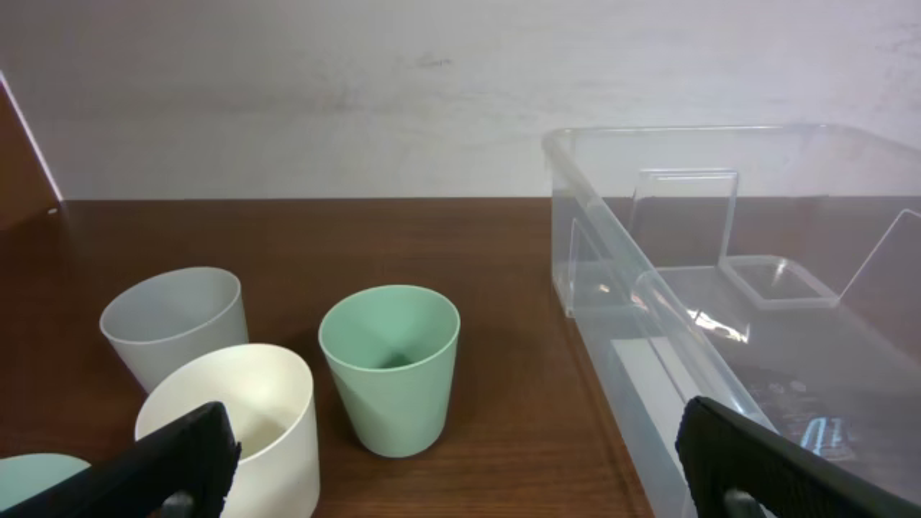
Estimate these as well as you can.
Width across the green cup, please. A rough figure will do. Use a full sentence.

From the image, the width of the green cup is estimated at 66 mm.

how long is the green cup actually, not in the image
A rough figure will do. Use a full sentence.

Taking its longest dimension, the green cup measures about 100 mm.

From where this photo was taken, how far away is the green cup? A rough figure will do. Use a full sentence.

The green cup is at a depth of 304 mm.

